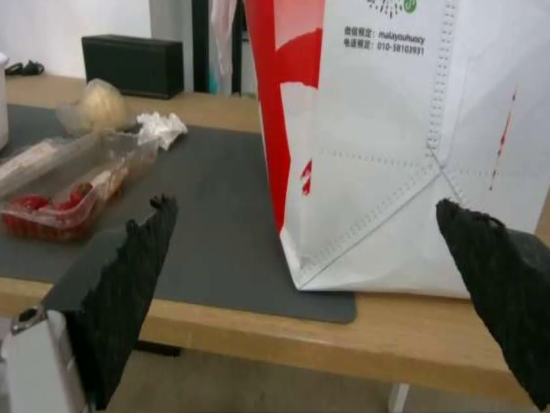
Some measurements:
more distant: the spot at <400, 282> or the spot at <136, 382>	the spot at <136, 382>
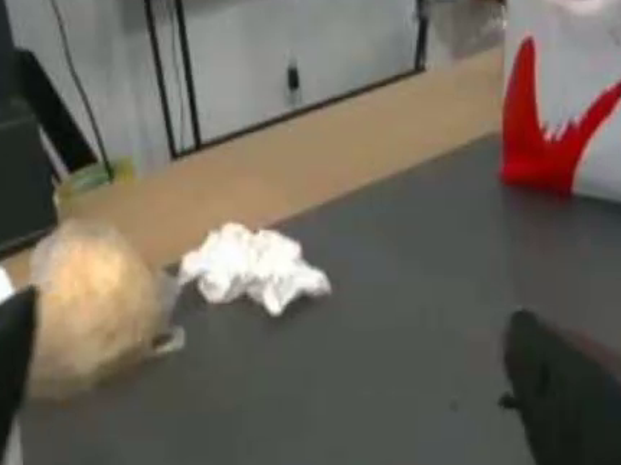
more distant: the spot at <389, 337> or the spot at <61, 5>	the spot at <61, 5>
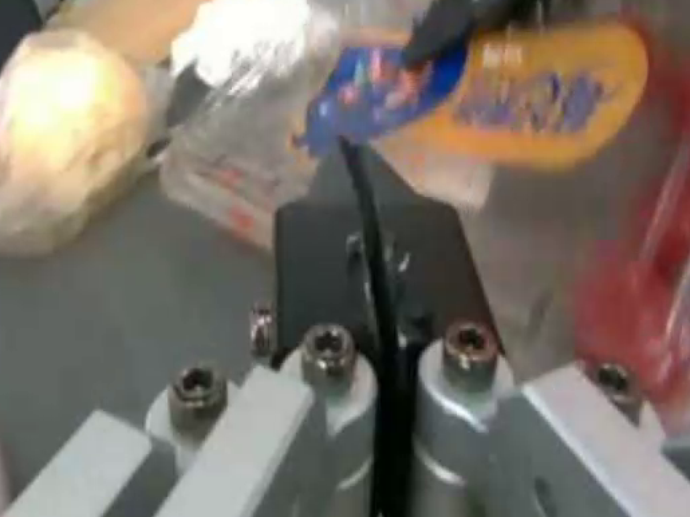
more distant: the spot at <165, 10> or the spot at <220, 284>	the spot at <165, 10>
